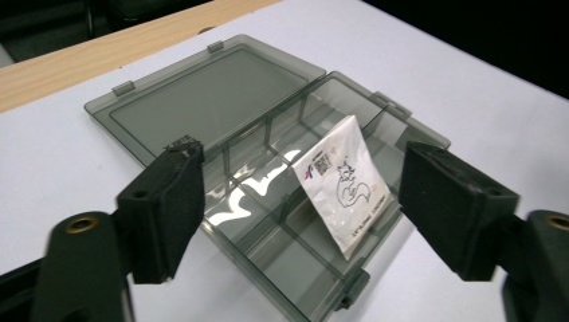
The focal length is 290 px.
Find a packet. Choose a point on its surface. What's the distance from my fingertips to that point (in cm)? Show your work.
Where the fingertips would meet: at (310, 166), depth ≈ 11.2 cm
Packet: at (344, 185), depth ≈ 22.3 cm
Forward = object depth − fingertip depth = 22.3 − 11.2 = 11.1 cm
Right of the fingertips ≈ 3.6 cm
Down from the fingertips ≈ 1.7 cm
Distance = √(forward² + right² + down²) = √(11.1² + 3.6² + 1.7²) = 11.8 cm
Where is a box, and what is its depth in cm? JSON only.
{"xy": [243, 98], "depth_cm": 30.3}
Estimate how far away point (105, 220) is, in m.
0.068
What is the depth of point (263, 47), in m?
0.348
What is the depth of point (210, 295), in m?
0.194
